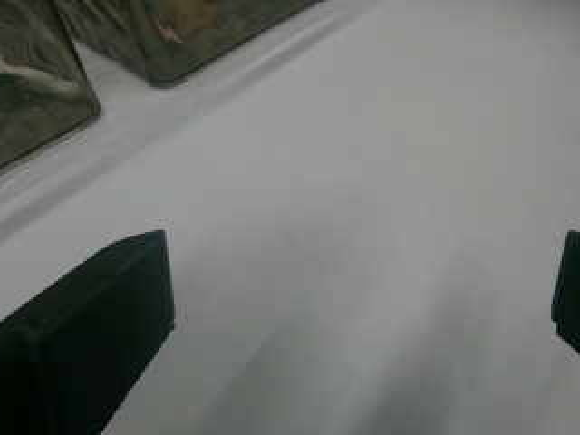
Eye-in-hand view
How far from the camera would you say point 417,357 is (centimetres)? 12.3 centimetres
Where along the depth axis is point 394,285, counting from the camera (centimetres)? 13.8 centimetres
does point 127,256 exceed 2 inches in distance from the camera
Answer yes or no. yes
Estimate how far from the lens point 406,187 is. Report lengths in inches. 6.5 inches
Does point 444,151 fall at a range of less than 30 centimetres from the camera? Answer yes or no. yes
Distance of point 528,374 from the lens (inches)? 4.7 inches
